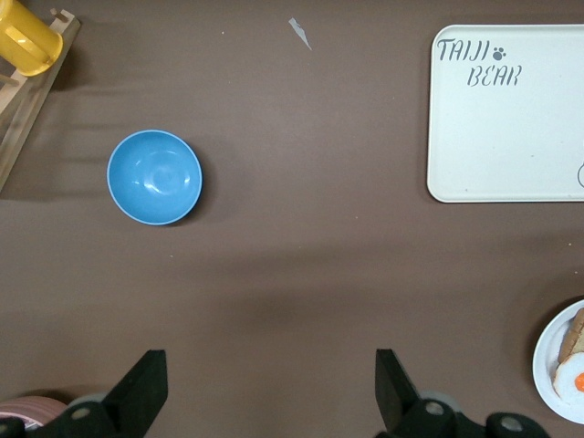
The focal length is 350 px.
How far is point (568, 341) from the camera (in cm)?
57.2
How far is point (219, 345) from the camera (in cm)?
58.1
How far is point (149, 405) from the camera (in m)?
0.132
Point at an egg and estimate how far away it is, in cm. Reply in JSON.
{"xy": [568, 382], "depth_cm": 57.2}
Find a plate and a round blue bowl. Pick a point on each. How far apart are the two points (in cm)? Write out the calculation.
Plate: pixel (548, 346), depth: about 57.6 cm
Round blue bowl: pixel (155, 175), depth: about 53.5 cm
Difference in the image plane: about 68.6 cm
Depth difference = 57.6 - 53.5 = 4.1 cm
Total distance = sqrt(difference in the image plane^2 + depth difference^2) = sqrt(68.6^2 + 4.1^2) = 68.7 cm
